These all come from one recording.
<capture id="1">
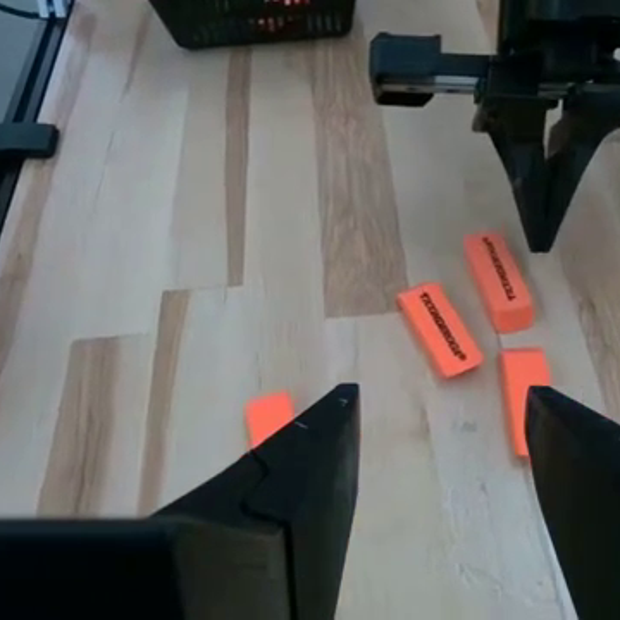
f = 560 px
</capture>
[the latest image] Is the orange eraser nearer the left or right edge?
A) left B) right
B)
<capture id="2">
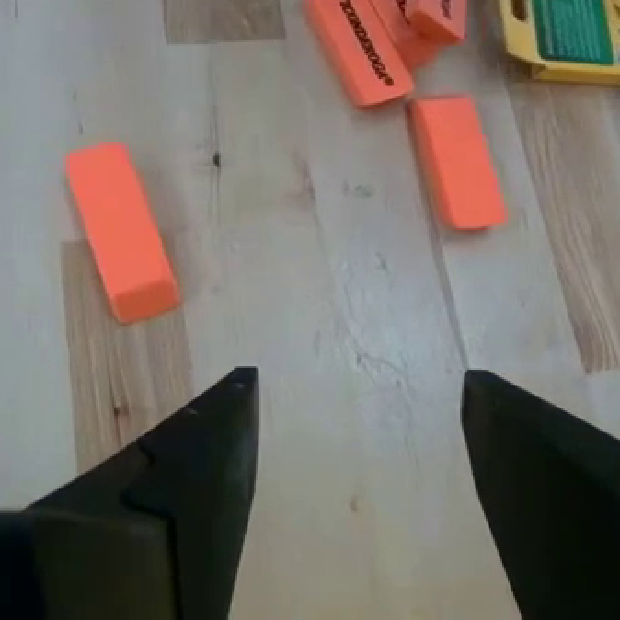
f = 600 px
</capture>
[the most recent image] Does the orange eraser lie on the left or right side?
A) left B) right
A)
